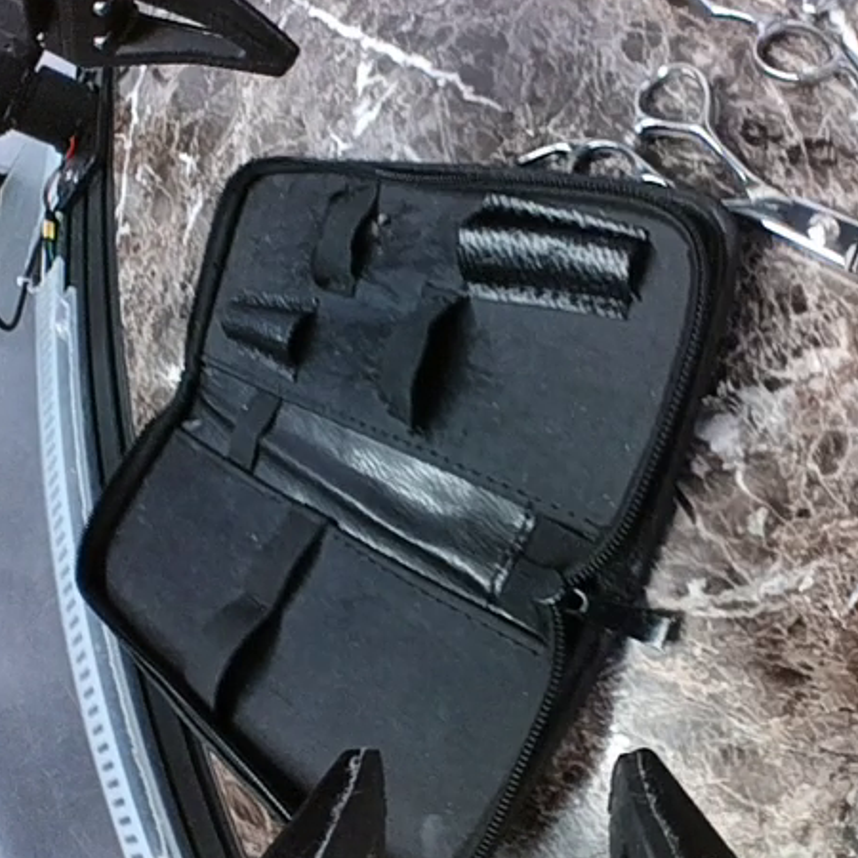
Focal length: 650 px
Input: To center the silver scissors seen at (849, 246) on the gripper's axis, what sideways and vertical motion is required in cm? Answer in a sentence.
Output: Move 8.9cm to the right and 7.2cm up to align with the silver scissors seen at (849, 246).
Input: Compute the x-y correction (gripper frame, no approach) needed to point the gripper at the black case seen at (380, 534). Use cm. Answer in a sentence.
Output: In the gripper's own frame, pointing the fingers straight at the black case seen at (380, 534) calls for a shift of 3.6cm to the left and 2.2cm down.
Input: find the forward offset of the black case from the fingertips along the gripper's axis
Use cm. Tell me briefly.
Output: About 10.5cm along the axis.
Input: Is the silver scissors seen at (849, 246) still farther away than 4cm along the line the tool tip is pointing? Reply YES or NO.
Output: YES.
